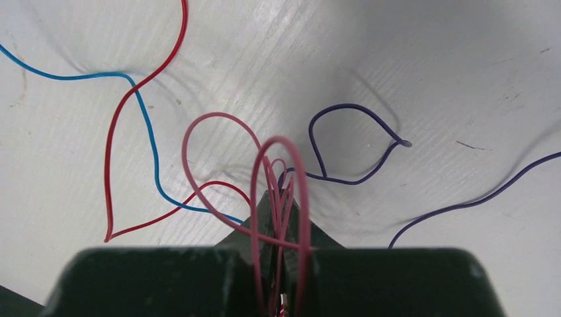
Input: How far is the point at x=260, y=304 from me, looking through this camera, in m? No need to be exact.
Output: Roughly 0.05 m from the viewpoint.
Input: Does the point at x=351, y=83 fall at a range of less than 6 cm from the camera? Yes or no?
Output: No
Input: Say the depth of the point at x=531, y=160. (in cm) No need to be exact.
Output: That's 14 cm.
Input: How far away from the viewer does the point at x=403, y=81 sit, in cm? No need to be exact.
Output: I'd say 13 cm.
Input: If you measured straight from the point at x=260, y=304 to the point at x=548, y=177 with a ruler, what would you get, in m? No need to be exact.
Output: Looks like 0.16 m.
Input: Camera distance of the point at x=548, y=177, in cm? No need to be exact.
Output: 14 cm from the camera.
